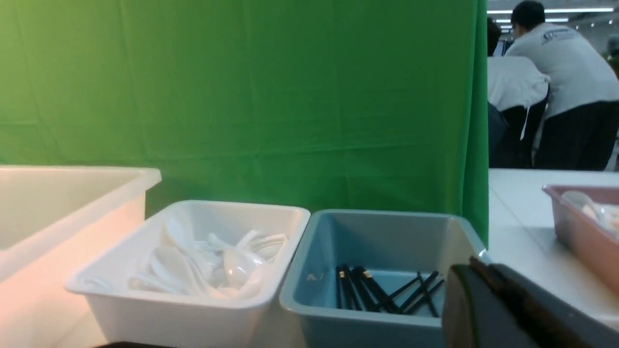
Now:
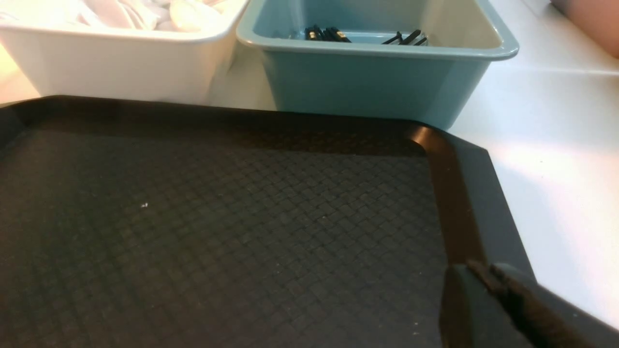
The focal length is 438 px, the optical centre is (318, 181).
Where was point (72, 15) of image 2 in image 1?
[143, 265]
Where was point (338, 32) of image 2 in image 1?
[365, 271]
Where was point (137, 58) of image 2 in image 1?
[195, 318]
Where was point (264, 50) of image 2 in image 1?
[301, 316]
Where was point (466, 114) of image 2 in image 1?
out of view
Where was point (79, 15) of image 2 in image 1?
[149, 266]
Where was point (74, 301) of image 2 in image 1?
out of view
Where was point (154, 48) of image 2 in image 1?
[210, 311]
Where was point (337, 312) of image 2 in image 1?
out of view
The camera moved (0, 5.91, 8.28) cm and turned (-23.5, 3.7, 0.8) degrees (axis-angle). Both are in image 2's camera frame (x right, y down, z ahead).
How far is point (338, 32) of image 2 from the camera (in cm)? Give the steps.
Match in image 1: (365, 271)
Lens distortion: small
With the camera's turn undone = (365, 271) rotated by (23.5, -3.7, -0.8) degrees = (336, 88)
Shift in y = 88 - 32 = 56 px
Pixels from centre = 88 - 181 = -93 px
Depth = (focal length · move down - pixels from centre · move ahead) / shift = (438 · 5.91 - (-93) · 8.28) / 56 = (2588.58 - (-770.04)) / 56 = 3358.62 / 56 = 60.0 cm
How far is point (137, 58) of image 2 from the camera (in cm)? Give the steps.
Match in image 1: (195, 318)
Lens distortion: small
With the camera's turn undone = (195, 318) rotated by (23.5, -3.7, -0.8) degrees = (170, 137)
Shift in y = 137 - 58 = 79 px
Pixels from centre = 137 - 181 = -44 px
Depth = (focal length · move down - pixels from centre · move ahead) / shift = (438 · 5.91 - (-44) · 8.28) / 79 = (2588.58 - (-364.32)) / 79 = 2952.9 / 79 = 37.4 cm
